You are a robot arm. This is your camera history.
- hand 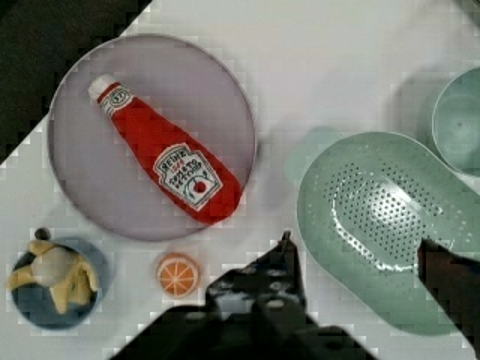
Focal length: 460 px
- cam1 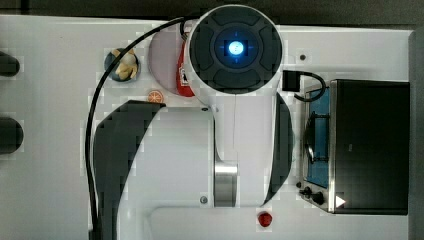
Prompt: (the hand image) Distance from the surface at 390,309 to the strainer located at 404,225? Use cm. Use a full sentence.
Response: The Euclidean distance from the strainer located at 404,225 to the surface at 390,309 measures 10.1 cm.

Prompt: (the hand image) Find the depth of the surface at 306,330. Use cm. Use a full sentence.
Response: The surface at 306,330 is at a depth of 9.1 cm.

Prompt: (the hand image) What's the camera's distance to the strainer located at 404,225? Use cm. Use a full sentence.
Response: Along the camera's viewing axis, the strainer located at 404,225 is 55.4 cm out.

